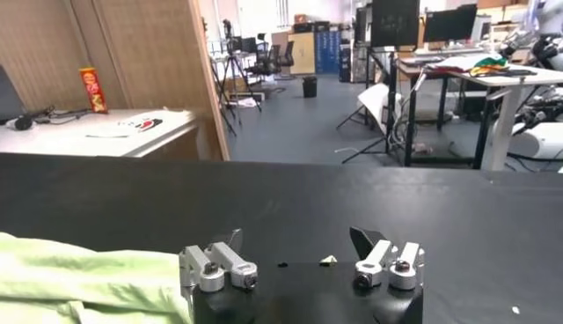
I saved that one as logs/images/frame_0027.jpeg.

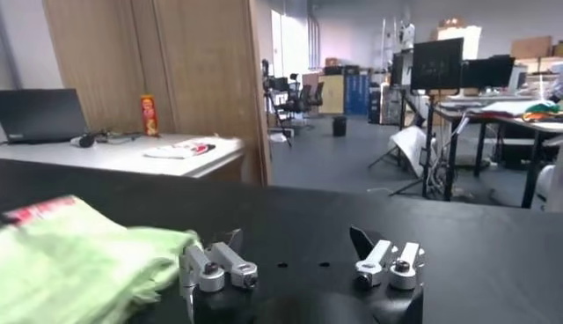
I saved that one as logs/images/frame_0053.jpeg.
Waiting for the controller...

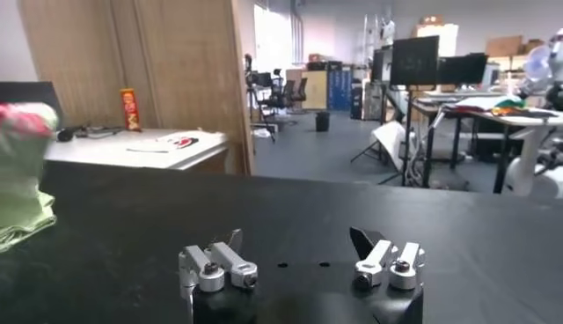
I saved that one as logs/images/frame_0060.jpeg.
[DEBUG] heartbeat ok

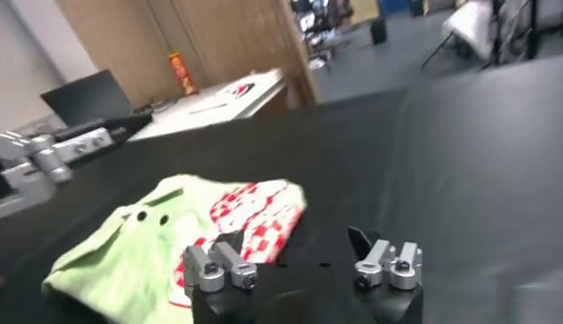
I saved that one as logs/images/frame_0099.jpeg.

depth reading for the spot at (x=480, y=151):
0.3 m
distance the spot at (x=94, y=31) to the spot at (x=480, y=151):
2.2 m
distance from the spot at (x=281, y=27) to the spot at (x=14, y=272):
1.1 m
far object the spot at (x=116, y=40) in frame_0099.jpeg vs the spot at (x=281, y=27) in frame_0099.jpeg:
the spot at (x=116, y=40) in frame_0099.jpeg
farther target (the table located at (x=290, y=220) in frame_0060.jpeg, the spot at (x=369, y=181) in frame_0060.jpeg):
the spot at (x=369, y=181) in frame_0060.jpeg
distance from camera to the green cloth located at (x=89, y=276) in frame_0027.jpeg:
0.4 m
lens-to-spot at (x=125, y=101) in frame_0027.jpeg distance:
1.6 m
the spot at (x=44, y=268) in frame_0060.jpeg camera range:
0.4 m
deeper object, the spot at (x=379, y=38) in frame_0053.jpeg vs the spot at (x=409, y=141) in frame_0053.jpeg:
the spot at (x=379, y=38) in frame_0053.jpeg
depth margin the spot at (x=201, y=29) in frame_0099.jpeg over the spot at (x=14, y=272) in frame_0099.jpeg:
1.0 m
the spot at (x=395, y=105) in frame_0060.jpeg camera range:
3.6 m
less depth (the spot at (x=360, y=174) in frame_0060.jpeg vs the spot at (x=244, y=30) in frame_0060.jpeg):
the spot at (x=360, y=174) in frame_0060.jpeg
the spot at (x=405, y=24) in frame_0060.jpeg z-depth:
6.4 m
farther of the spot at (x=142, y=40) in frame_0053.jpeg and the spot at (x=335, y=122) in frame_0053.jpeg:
the spot at (x=335, y=122) in frame_0053.jpeg
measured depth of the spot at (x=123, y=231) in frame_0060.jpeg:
0.5 m
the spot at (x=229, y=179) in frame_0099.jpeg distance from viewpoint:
0.5 m
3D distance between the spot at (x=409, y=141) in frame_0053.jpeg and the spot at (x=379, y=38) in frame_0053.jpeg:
4.6 m
